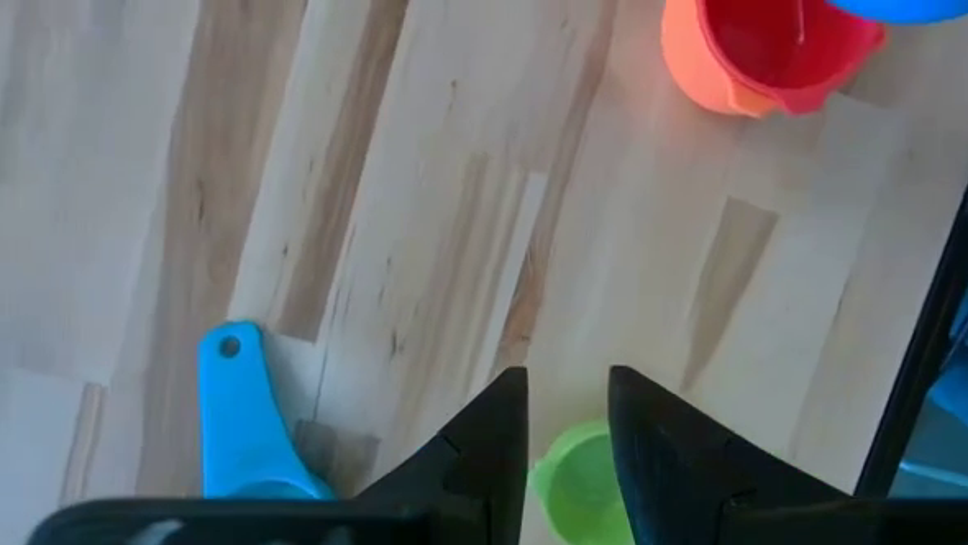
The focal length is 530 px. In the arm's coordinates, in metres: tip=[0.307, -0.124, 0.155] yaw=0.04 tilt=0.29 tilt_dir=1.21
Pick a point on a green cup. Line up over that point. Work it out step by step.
Green cup: pixel (575, 473)
Where the gripper would land: (509, 311)
Gap right in the image ≈ 0.032 m
Gap up in the image ≈ -0.083 m
Image right, in the arm's axes = (cos(yaw), sin(yaw)) = (cos(0.04), sin(0.04)) = (0.999, 0.040)
Image up, in the arm's axes = (-sin(yaw), cos(yaw)) = (-0.040, 0.999)
Move = gap right * image right + gap up * image up = 0.032 * (0.999, 0.040) + (-0.083) * (-0.040, 0.999) = (0.035, -0.082) m
Goal = tip + move = (0.307, -0.124) + (0.035, -0.082) = (0.342, -0.206) m
Distance to move = sqrt(0.035^2 + (-0.082)^2) = 0.089 m
Lined up before moving (within 0.02 m)? 0.089 >= 0.02, so no
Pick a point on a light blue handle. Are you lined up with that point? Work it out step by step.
Light blue handle: pixel (253, 468)
Where the gripper would land: (509, 311)
Gap right in the image ≈ -0.120 m
Gap up in the image ≈ -0.067 m
Image right, in the arm's axes = (cos(yaw), sin(yaw)) = (cos(0.04), sin(0.04)) = (0.999, 0.040)
Image up, in the arm's axes = (-sin(yaw), cos(yaw)) = (-0.040, 0.999)
Move = gap right * image right + gap up * image up = -0.120 * (0.999, 0.040) + (-0.067) * (-0.040, 0.999) = (-0.117, -0.072) m
Goal = tip + move = (0.307, -0.124) + (-0.117, -0.072) = (0.190, -0.196) m
Distance to move = sqrt((-0.117)^2 + (-0.072)^2) = 0.137 m
Lined up (within 0.02 m)? 0.137 >= 0.02, so no
